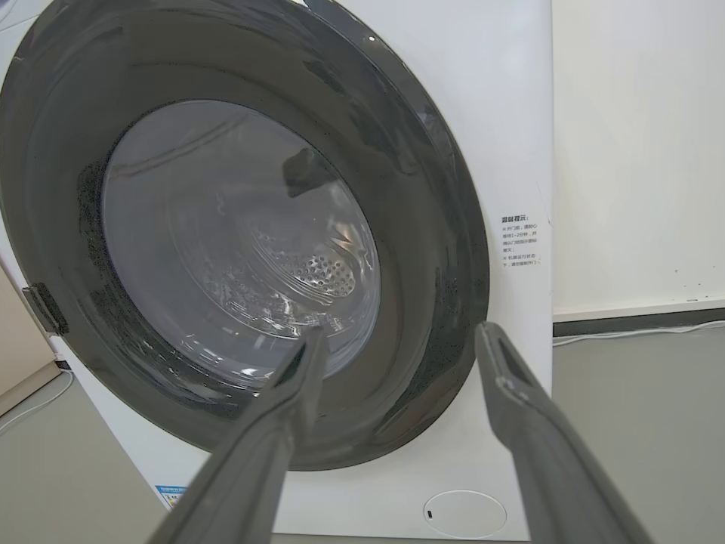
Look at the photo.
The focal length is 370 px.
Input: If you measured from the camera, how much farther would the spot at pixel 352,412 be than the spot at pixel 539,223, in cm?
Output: approximately 7.6 cm
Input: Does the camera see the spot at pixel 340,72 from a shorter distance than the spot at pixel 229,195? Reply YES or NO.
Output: YES
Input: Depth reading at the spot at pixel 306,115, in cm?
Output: approximately 24.7 cm
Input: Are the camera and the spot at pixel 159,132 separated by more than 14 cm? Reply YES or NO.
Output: YES
